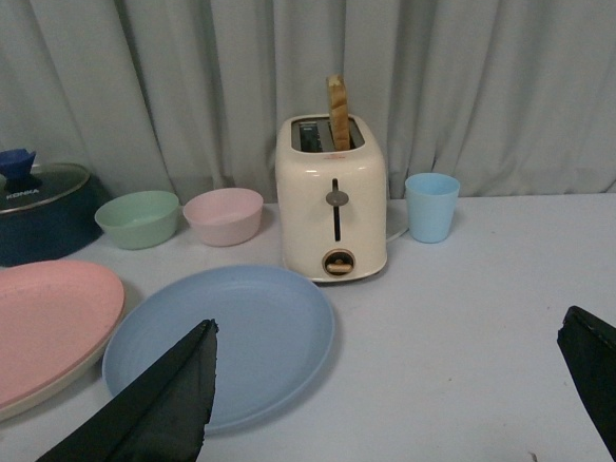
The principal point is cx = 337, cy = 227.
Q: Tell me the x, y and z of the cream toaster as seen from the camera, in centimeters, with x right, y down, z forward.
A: (-0.7, -4.1, 46.3)
